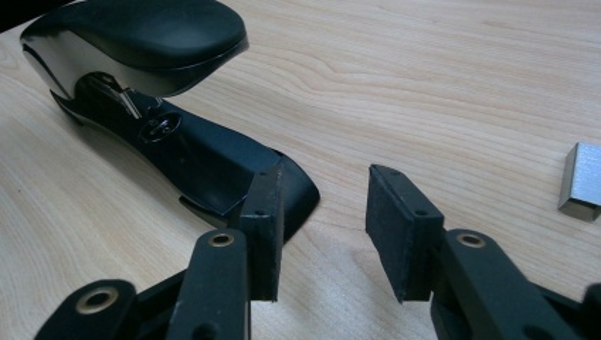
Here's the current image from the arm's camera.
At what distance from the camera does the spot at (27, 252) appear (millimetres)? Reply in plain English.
Relative to the camera, the spot at (27, 252) sits at a depth of 161 mm.

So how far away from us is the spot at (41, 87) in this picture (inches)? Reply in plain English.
The camera sees the spot at (41, 87) at a depth of 11.2 in.

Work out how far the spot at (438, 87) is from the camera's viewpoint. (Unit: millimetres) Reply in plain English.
Looking through the camera, the spot at (438, 87) is about 199 mm away.

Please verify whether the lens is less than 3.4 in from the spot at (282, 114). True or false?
false

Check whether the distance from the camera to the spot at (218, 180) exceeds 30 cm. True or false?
false

